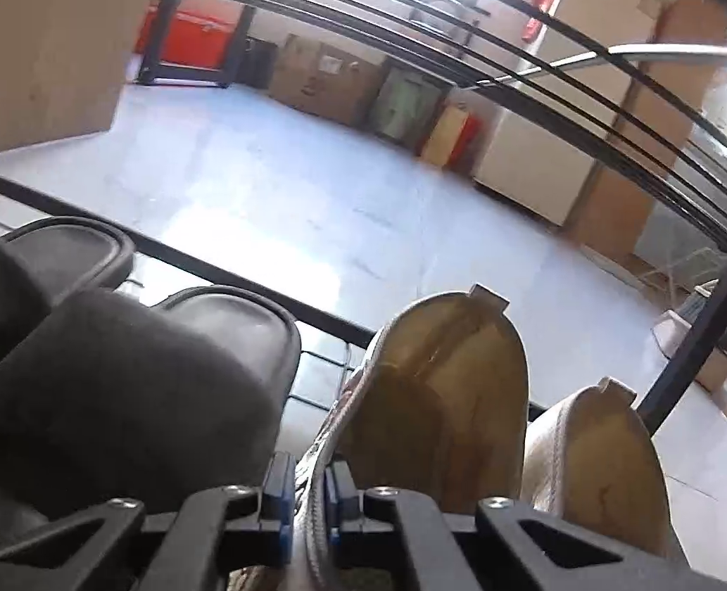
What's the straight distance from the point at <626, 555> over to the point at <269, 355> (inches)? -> The distance is about 9.2 in.
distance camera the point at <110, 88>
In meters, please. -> Roughly 0.751 m.
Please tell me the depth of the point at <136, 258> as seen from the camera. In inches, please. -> Estimated at 13.7 in.
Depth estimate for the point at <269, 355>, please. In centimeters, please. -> 28.1 cm, roughly.
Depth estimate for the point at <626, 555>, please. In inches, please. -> Roughly 2.6 in from the viewpoint.
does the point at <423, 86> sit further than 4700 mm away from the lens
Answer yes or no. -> no
